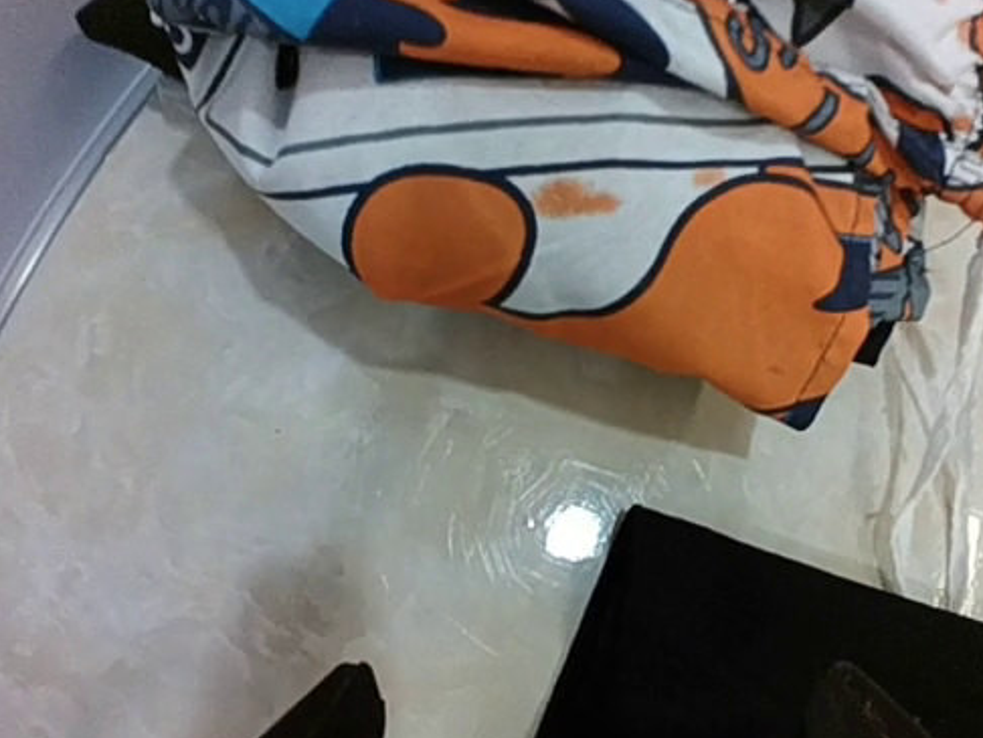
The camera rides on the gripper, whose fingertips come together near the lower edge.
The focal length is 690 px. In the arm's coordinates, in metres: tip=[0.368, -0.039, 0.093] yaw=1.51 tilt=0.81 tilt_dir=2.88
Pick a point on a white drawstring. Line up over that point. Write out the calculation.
White drawstring: at (947, 417)
Spot straight below the gripper: (528, 655)
Offset right in the picture ≈ 0.124 m
Offset up in the picture ≈ 0.066 m
Picture right, in the arm's axes = (cos(yaw), sin(yaw)) = (cos(1.51), sin(1.51)) = (0.061, 0.998)
Picture up, in the arm's axes = (-sin(yaw), cos(yaw)) = (-0.998, 0.061)
Move = offset right · picture right + offset up · picture up = 0.124 · (0.061, 0.998) + 0.066 · (-0.998, 0.061) = (-0.058, 0.128) m
New position = tip + move = (0.368, -0.039) + (-0.058, 0.128) = (0.310, 0.089) m
Distance to move = √((-0.058)² + 0.128²) = 0.141 m
Lined up before the move (within 0.02 m)? 0.141 ≥ 0.02, so no
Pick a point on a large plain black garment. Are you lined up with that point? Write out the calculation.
Large plain black garment: at (749, 700)
Spot straight below the gripper: (528, 655)
Offset right in the picture ≈ 0.063 m
Offset up in the picture ≈ -0.015 m
Picture right, in the arm's axes = (cos(yaw), sin(yaw)) = (cos(1.51), sin(1.51)) = (0.061, 0.998)
Picture up, in the arm's axes = (-sin(yaw), cos(yaw)) = (-0.998, 0.061)
Move = offset right · picture right + offset up · picture up = 0.063 · (0.061, 0.998) + (-0.015) · (-0.998, 0.061) = (0.019, 0.062) m
New position = tip + move = (0.368, -0.039) + (0.019, 0.062) = (0.387, 0.023) m
Distance to move = √(0.019² + 0.062²) = 0.065 m
Lined up (within 0.02 m)? 0.065 ≥ 0.02, so no
